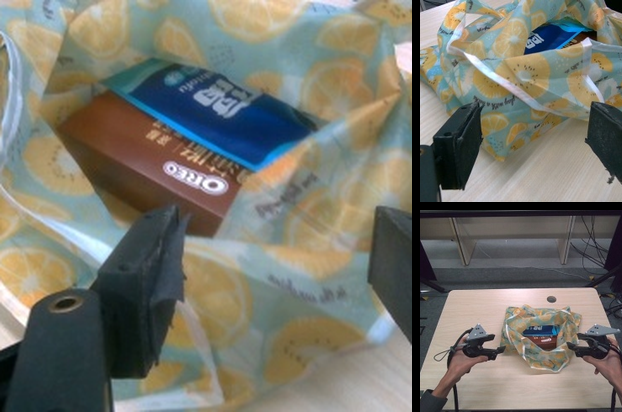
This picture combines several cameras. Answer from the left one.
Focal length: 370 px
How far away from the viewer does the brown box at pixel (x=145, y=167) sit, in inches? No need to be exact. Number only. 9
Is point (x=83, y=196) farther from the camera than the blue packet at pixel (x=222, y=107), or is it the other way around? blue packet at pixel (x=222, y=107)
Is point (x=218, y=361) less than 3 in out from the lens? No.
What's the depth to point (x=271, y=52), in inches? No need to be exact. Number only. 8
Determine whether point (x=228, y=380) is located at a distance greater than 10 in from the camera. No.
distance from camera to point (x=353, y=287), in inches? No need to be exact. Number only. 6
